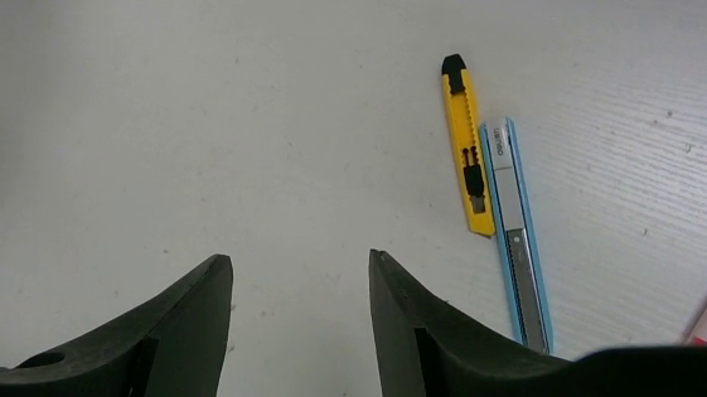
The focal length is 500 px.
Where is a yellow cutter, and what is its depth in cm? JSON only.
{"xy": [459, 88], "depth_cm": 27.6}
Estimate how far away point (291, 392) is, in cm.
30.5
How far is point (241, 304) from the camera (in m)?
0.329
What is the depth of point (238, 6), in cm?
36.2
